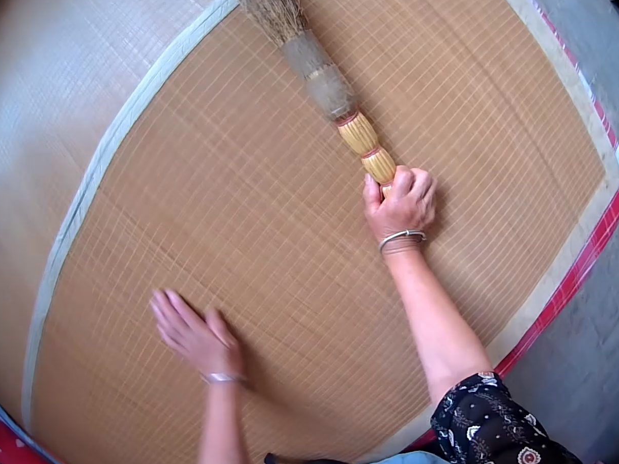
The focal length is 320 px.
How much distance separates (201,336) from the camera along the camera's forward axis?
412 millimetres

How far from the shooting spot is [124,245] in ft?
1.31

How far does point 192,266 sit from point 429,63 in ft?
1.42

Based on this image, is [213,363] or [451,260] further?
[451,260]

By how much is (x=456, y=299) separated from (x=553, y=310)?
11.34 inches

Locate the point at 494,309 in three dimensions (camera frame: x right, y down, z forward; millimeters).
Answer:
(318, 141, 473)

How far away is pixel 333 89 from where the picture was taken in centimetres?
32.7

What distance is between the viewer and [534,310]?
48.0cm

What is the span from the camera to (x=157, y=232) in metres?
0.40

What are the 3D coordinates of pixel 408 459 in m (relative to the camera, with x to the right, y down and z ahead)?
(0.166, 0.447, 0.471)

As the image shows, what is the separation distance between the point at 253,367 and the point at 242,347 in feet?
0.13

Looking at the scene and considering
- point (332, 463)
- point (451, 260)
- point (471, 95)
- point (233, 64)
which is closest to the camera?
point (233, 64)

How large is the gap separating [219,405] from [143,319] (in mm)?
172

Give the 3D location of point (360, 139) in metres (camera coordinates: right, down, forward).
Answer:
(0.060, -0.113, 0.368)

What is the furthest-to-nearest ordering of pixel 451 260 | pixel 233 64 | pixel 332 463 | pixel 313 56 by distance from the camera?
1. pixel 332 463
2. pixel 451 260
3. pixel 233 64
4. pixel 313 56

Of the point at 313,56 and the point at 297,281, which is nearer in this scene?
the point at 313,56

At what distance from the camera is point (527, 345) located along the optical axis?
1.737 feet

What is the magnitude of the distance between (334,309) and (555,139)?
0.48 m

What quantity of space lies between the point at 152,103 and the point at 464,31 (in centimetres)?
45.5

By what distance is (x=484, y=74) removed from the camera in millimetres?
381

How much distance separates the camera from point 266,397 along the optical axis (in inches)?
18.86

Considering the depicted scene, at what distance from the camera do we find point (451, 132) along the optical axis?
1.300ft

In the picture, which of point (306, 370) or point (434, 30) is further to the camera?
point (306, 370)
